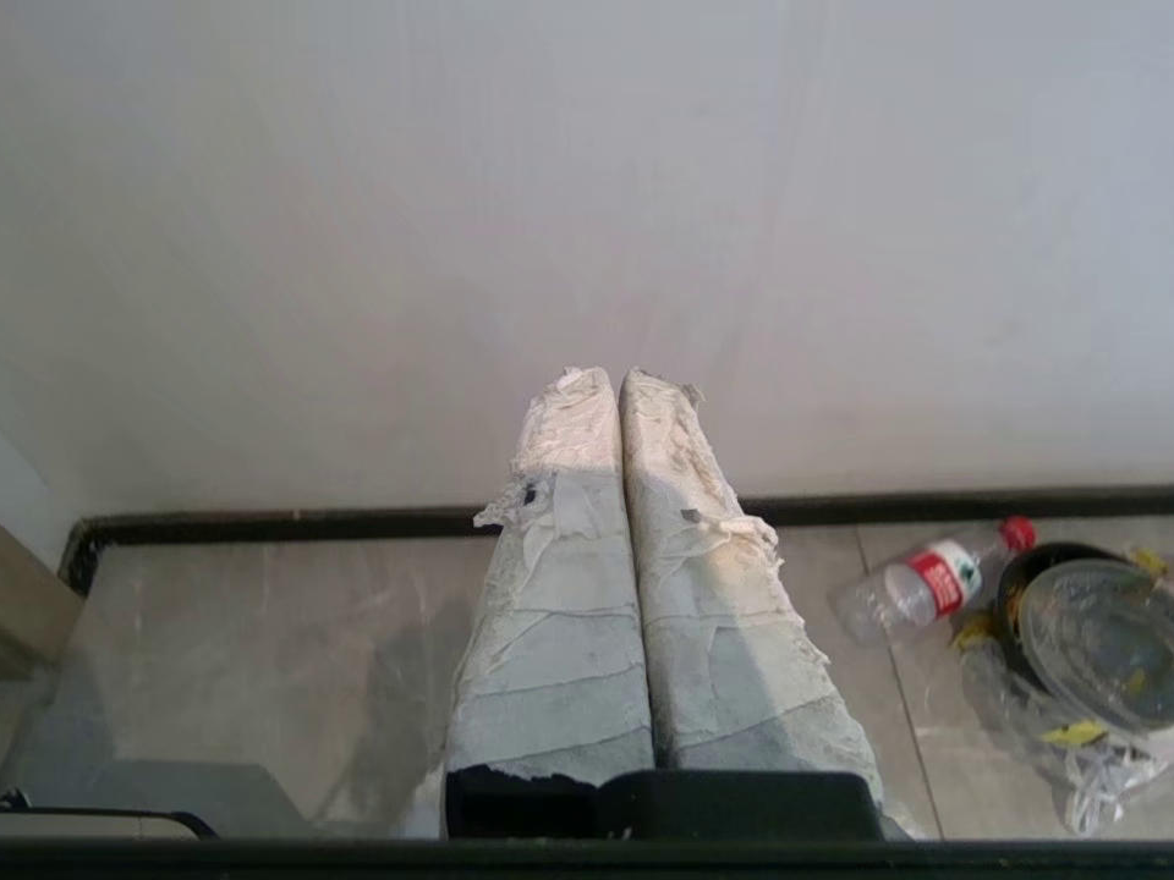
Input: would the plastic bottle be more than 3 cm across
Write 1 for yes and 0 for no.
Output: 1
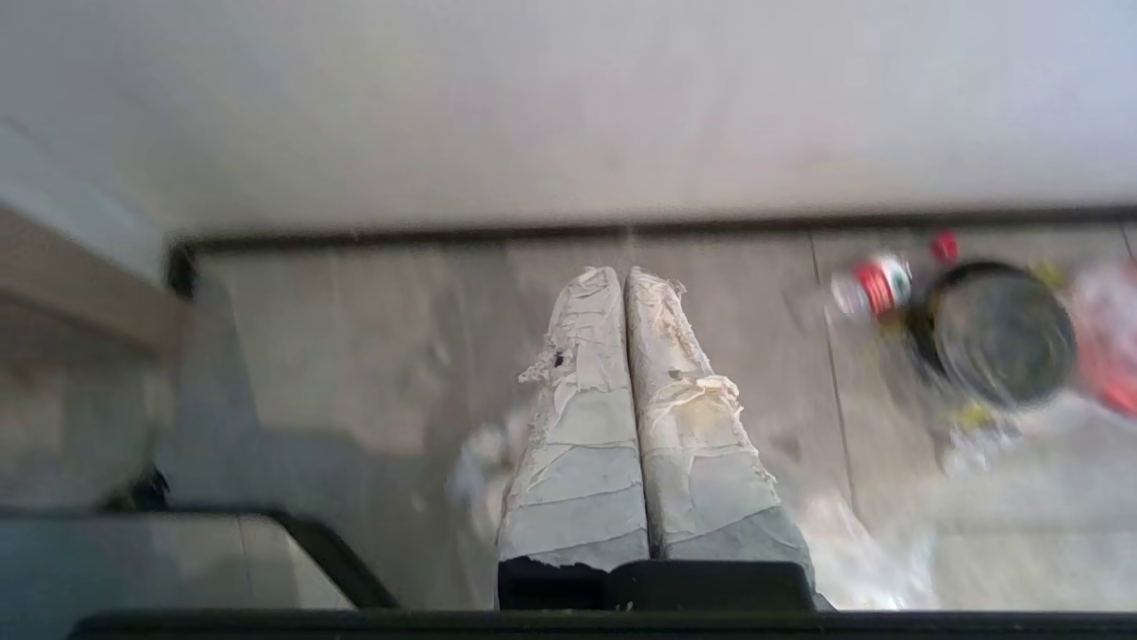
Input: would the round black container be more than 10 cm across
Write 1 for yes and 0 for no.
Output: 1
